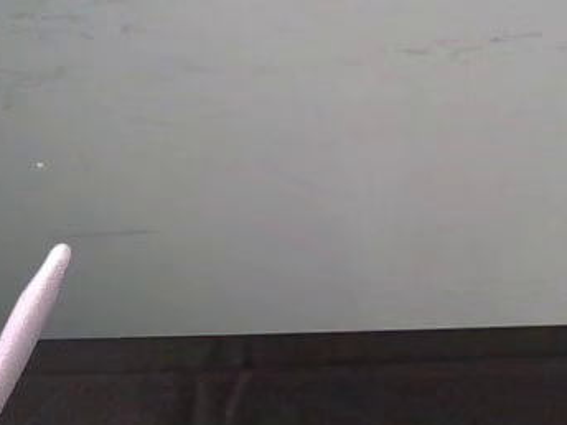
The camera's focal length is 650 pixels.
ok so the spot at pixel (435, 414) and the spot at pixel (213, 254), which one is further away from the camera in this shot spot at pixel (213, 254)
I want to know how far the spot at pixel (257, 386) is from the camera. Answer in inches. 15.9
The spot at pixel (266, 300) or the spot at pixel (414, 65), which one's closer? spot at pixel (414, 65)
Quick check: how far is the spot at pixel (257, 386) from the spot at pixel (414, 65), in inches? 15.6
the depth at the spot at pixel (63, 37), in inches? 27.4
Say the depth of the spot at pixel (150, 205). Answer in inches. 29.9
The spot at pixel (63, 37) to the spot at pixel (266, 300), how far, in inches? 14.5
